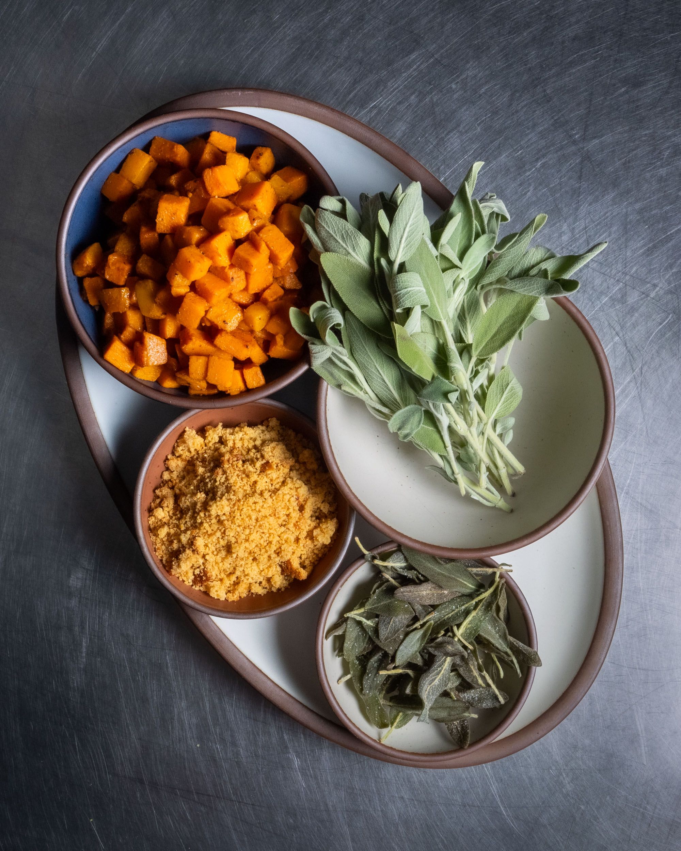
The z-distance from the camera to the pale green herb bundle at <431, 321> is 42.8 cm.
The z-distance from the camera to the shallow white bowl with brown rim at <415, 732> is 50.2 cm.
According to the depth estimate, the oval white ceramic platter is 51.6 cm from the camera.
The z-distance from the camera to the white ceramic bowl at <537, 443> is 49.5 cm.
